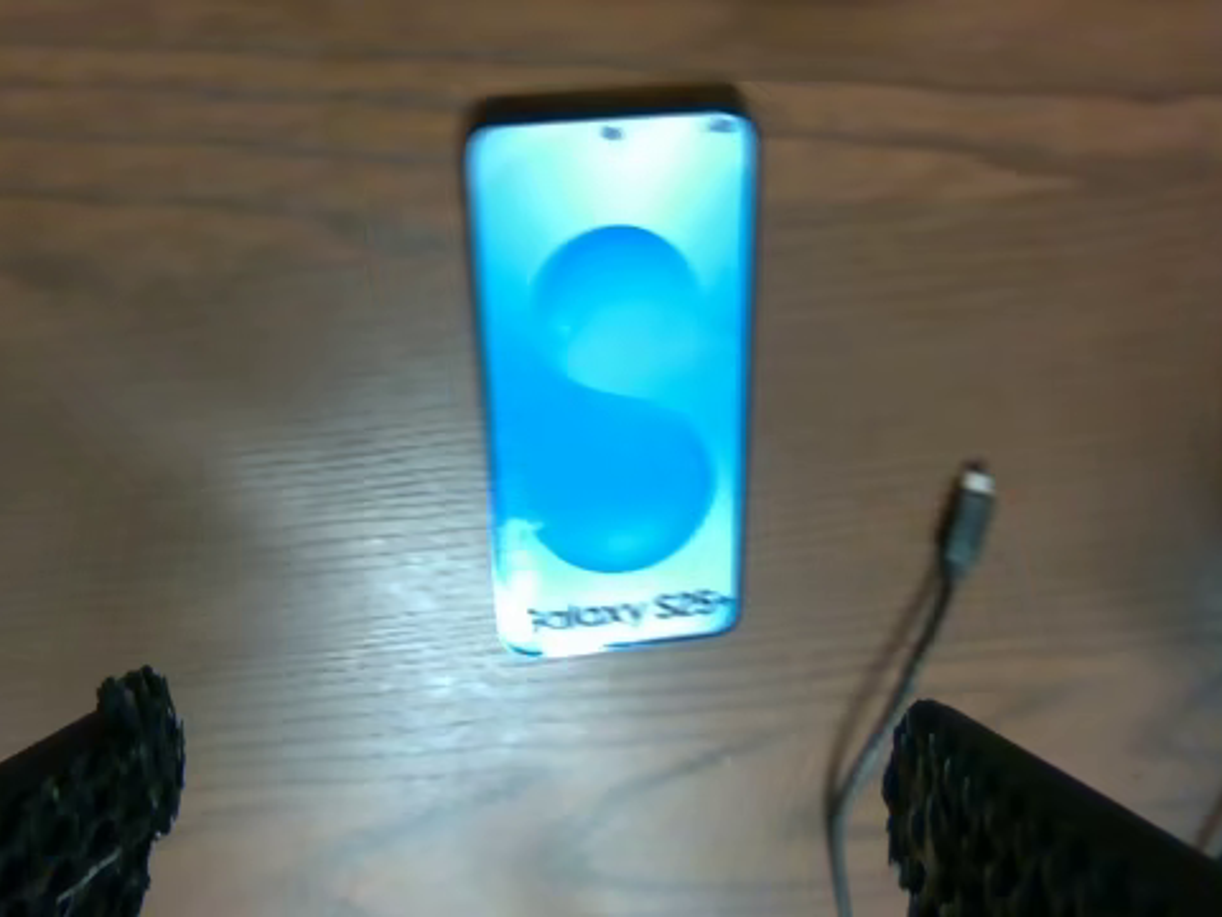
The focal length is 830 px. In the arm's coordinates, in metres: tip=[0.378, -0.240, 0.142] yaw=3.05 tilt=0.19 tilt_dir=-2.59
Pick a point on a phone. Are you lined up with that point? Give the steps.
Phone: at (609, 174)
Where the gripper would land: (449, 403)
Gap right in the image ≈ 0.041 m
Gap up in the image ≈ 0.061 m
Image right, in the arm's axes = (cos(yaw), sin(yaw)) = (cos(3.05), sin(3.05)) = (-0.996, 0.091)
Image up, in the arm's axes = (-sin(yaw), cos(yaw)) = (-0.091, -0.996)
Move = gap right · image right + gap up · image up = 0.041 · (-0.996, 0.091) + 0.061 · (-0.091, -0.996) = (-0.046, -0.057) m
Target = tip + move = (0.378, -0.240) + (-0.046, -0.057) = (0.332, -0.297) m
Distance to move = √((-0.046)² + (-0.057)²) = 0.073 m
Lined up (within 0.02 m)? 0.073 ≥ 0.02, so no
